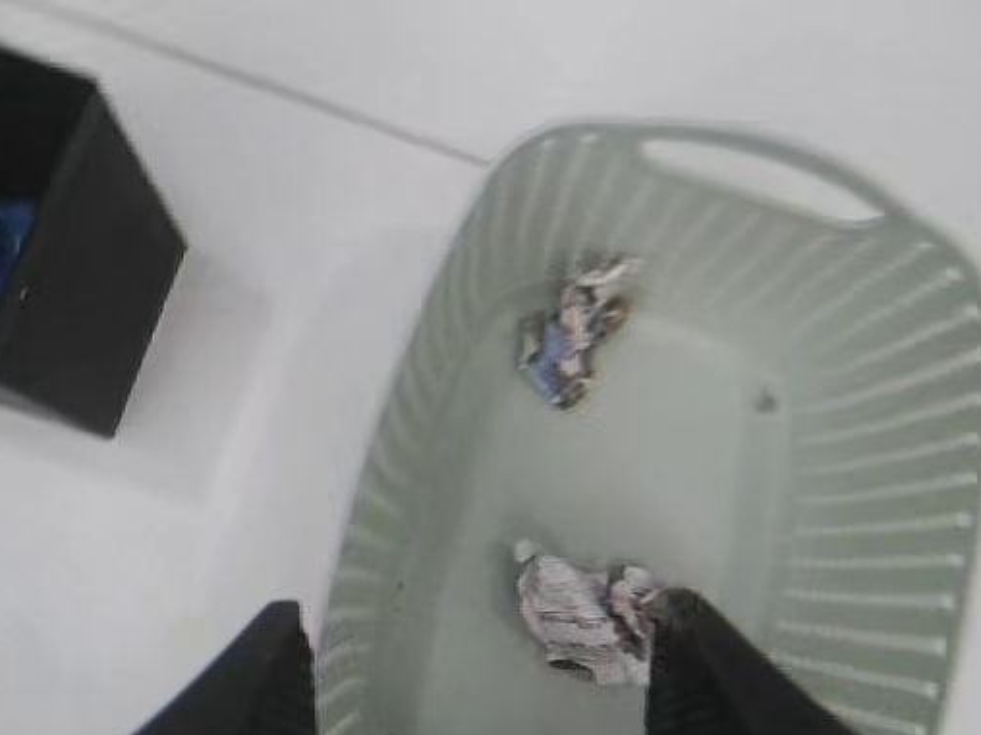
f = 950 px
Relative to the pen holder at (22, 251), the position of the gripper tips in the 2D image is lower.
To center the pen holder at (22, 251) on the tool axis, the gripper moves 99 millimetres to the left and 20 millimetres up.
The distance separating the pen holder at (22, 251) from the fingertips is 152 millimetres.
